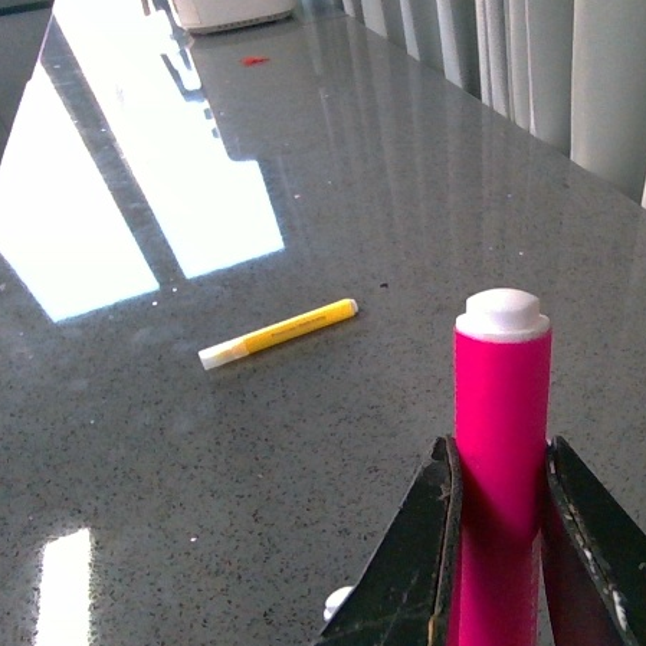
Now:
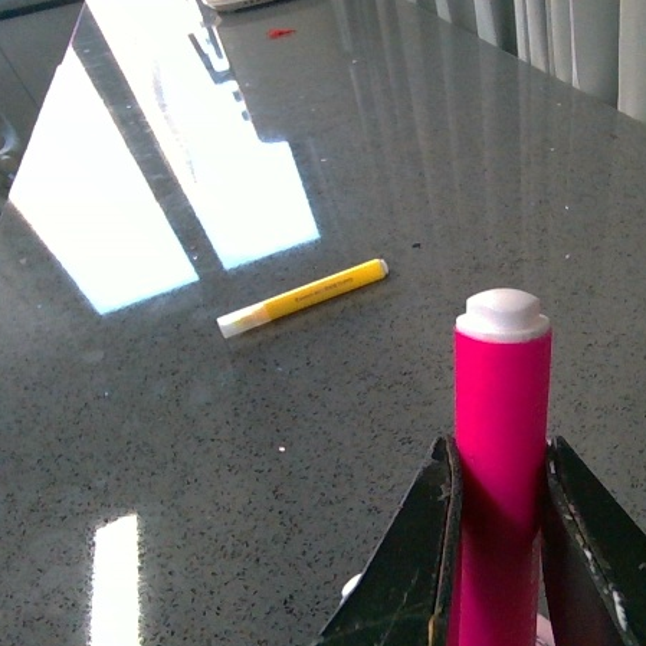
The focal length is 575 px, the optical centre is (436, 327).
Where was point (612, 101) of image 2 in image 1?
[565, 150]
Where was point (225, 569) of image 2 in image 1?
[209, 585]
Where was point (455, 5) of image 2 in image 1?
[423, 42]
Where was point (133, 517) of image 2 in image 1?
[122, 538]
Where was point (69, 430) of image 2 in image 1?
[57, 457]
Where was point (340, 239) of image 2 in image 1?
[313, 276]
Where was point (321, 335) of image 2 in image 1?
[296, 370]
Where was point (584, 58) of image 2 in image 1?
[541, 110]
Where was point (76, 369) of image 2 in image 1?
[62, 397]
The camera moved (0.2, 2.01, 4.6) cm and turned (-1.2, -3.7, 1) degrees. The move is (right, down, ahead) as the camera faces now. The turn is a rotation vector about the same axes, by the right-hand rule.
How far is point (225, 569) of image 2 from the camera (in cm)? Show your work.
Same point in image 1: (209, 585)
Lens distortion: small
Corrected for the turn = (209, 585) rotated by (1.2, 3.7, -1) degrees = (257, 569)
Parallax in x = 257 - 225 = 32 px
Pixels from centre = 257 - 436 = -179 px
Depth = (focal length * move right - pixels from centre * move ahead) / parallax = (575 * 0.2 - (-179) * 4.6) / 32 = (115 - (-823.4)) / 32 = 938.4 / 32 = 29.3 cm
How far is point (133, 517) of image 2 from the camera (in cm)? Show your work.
Same point in image 1: (122, 538)
Lens distortion: small
Corrected for the turn = (122, 538) rotated by (1.2, 3.7, -1) degrees = (174, 523)
Parallax in x = 174 - 133 = 41 px
Pixels from centre = 174 - 436 = -262 px
Depth = (focal length * move right - pixels from centre * move ahead) / parallax = (575 * 0.2 - (-262) * 4.6) / 41 = (115 - (-1205.2)) / 41 = 1320.2 / 41 = 32.2 cm
